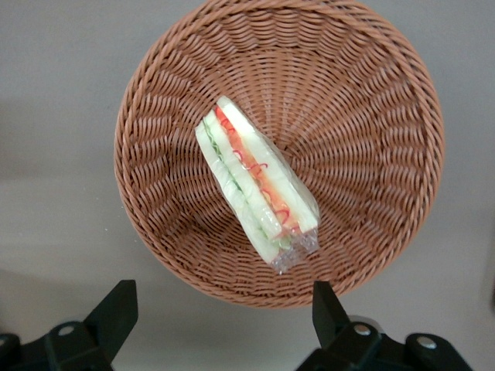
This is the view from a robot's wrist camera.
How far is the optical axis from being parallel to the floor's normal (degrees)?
16°.
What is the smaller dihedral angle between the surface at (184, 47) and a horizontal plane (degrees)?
59°.
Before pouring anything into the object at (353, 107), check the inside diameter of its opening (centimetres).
27.6 centimetres.
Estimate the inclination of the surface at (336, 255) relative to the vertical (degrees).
31°.
